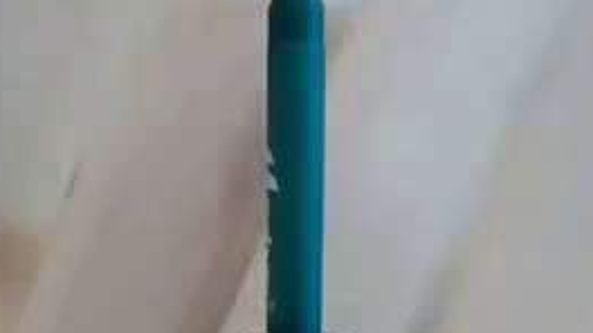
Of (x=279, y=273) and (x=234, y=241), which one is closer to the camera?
(x=279, y=273)

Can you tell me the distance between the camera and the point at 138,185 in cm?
16.0

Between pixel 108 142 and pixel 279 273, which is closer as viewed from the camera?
pixel 279 273

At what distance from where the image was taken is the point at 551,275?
0.159 metres

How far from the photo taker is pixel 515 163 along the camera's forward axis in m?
0.161

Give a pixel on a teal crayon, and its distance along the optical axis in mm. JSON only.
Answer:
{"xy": [295, 176], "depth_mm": 98}

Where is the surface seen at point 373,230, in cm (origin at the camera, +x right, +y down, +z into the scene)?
(1.6, 1.4, 16.0)

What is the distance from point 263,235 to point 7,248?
0.192 ft

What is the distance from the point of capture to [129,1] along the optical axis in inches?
6.44

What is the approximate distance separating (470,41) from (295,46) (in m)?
0.075

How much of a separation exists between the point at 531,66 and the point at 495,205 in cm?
3.1

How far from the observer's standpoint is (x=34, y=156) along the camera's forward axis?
0.528 ft

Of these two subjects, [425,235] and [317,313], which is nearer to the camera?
[317,313]

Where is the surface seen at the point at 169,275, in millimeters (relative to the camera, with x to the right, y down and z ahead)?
(-28, 24, 159)

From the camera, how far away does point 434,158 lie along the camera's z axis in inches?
6.34

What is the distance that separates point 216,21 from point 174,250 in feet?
0.169

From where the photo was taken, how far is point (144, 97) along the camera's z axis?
16.2 cm

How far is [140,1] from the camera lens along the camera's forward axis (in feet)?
0.537
